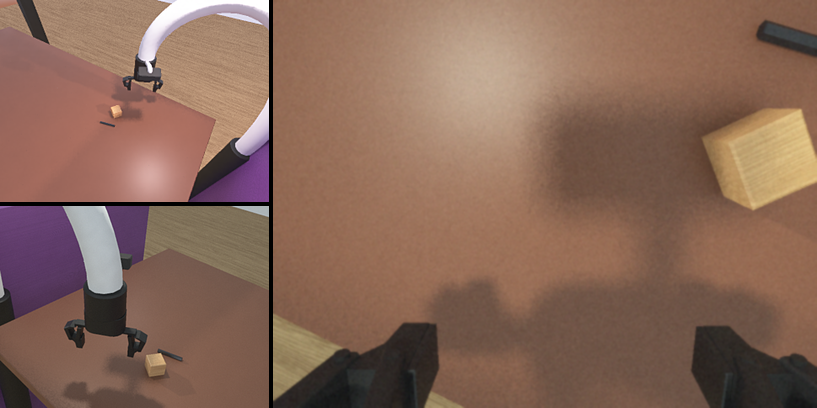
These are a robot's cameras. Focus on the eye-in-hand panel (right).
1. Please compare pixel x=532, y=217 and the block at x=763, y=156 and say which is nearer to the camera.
the block at x=763, y=156
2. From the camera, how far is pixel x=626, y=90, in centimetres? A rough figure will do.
roughly 23 centimetres
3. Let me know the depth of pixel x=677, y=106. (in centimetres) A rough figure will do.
roughly 23 centimetres
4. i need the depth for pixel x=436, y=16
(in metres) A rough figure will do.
roughly 0.22 metres
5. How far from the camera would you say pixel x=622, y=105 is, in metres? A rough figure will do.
roughly 0.23 metres
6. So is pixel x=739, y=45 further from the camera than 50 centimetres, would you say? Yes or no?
no
